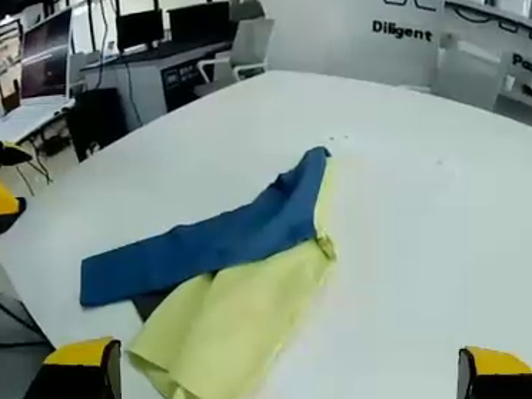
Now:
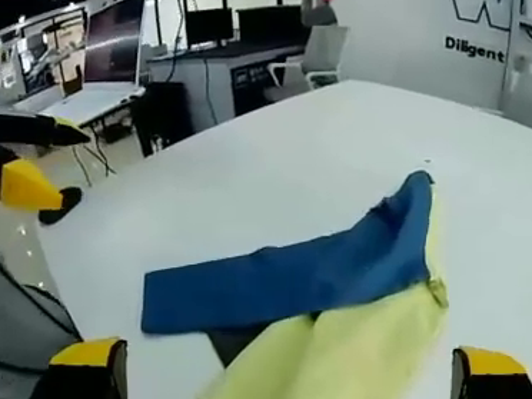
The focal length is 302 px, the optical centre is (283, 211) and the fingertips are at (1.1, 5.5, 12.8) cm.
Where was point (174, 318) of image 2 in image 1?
[106, 291]
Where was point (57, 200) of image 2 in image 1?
[14, 206]
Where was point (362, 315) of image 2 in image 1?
[253, 270]
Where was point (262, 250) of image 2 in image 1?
[175, 229]
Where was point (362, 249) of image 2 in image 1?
[256, 217]
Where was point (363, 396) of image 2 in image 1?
[253, 336]
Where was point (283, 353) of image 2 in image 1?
[188, 307]
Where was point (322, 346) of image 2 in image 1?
[218, 298]
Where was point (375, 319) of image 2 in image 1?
[265, 273]
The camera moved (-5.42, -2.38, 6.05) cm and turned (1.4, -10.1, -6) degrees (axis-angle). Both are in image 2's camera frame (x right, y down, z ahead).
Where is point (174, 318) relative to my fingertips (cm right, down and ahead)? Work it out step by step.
Same point in image 1: (106, 291)
Lens distortion: significant, but it mostly cancels in the depth
Corrected for the turn = (106, 291) rotated by (-1.4, 10.1, 6) degrees = (164, 277)
Parallax in y = 277 - 318 = -41 px
Pixels from centre = 277 - 211 = 66 px
Depth = (focal length * move down - pixels from centre * move ahead) / parallax = (302 * (-2.38) - 66 * 6.05) / (-41) = (-718.76 - 399.3) / (-41) = -1118.06 / (-41) = 27.3 cm
Right of the camera ≈ -10.7 cm
Down from the camera ≈ 10.7 cm
From the fingertips = (right, down, depth) - fingertips = (-10.7, 10.7, 27.3) - (1.1, 5.5, 12.8) = (-11.8, 5.2, 14.5) cm
Would the fingertips close on that exact spot? no
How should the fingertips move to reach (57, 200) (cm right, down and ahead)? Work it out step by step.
Same point in image 1: (14, 206)
Lens distortion: too large to triangulate
Estimated depth ≈ 15.2 cm
Right of the camera ≈ -14.2 cm
Down from the camera ≈ -0.6 cm
From the fingertips = (right, down, depth) - fingertips = (-14.2, -0.6, 15.2) - (1.1, 5.5, 12.8) = (-15.3, -6.1, 2.4) cm
Would the fingertips close on that exact spot? no
